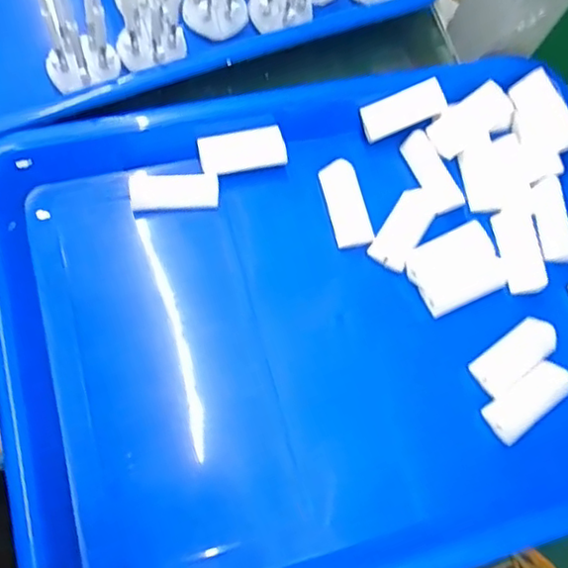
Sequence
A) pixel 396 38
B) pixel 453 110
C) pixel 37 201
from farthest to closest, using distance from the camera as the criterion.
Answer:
1. pixel 396 38
2. pixel 453 110
3. pixel 37 201

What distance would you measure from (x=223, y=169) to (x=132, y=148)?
0.049 m

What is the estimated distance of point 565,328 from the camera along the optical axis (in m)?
0.335

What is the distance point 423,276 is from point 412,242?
0.019 meters

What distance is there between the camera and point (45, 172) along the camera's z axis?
0.313m

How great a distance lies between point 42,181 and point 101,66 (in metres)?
0.077

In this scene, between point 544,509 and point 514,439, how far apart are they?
0.118ft

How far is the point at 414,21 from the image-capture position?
0.398 meters

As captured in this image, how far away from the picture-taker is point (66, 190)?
0.319m

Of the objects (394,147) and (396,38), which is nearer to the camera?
(394,147)

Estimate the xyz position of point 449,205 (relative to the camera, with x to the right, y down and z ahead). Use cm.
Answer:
(9.3, -4.4, 34.5)

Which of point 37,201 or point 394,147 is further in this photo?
point 394,147

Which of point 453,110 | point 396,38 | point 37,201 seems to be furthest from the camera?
point 396,38

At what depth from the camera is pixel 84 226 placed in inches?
12.40

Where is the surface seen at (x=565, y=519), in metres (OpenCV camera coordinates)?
(0.127, 0.106, 0.277)

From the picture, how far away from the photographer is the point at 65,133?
30.5 cm

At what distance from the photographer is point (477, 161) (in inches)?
13.77

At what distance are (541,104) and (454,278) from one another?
119 mm

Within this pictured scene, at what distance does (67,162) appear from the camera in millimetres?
314

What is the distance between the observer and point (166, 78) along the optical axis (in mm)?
334

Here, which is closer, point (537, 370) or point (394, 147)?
point (537, 370)

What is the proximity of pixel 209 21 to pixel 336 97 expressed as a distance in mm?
92

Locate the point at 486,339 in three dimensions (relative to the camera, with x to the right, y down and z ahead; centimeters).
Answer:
(10.6, 2.9, 32.2)
